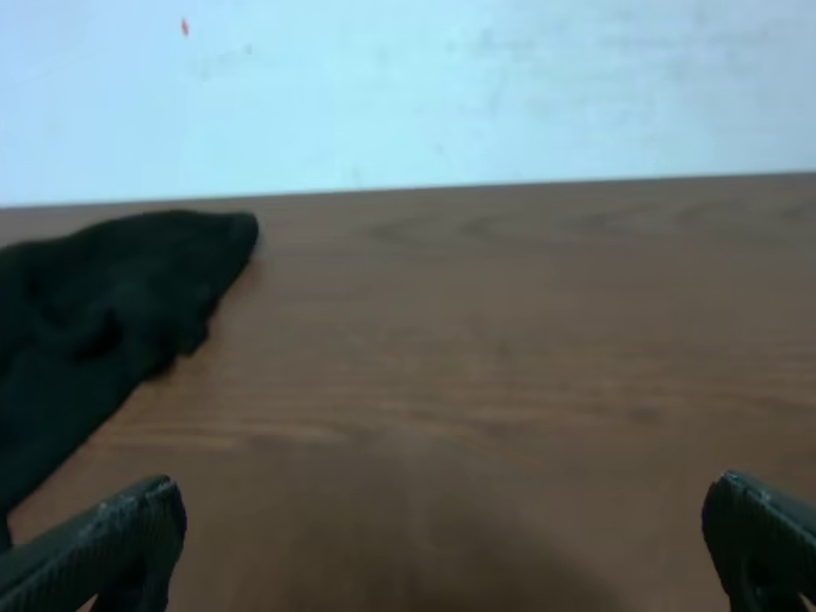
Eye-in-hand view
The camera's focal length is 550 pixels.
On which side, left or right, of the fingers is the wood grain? right
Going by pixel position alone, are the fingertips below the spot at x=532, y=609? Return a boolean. false
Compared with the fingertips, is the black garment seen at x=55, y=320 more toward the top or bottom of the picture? top
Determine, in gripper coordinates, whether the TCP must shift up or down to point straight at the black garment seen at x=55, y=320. down
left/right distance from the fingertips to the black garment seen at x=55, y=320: 25.9 cm to the left
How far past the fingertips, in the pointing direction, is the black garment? about 25.0 cm
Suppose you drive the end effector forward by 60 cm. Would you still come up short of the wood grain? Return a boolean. false
